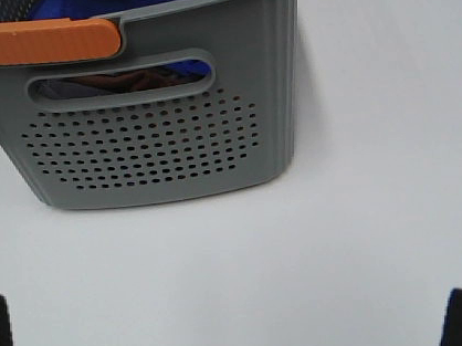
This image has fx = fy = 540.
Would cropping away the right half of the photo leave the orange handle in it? yes
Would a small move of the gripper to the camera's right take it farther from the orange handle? yes
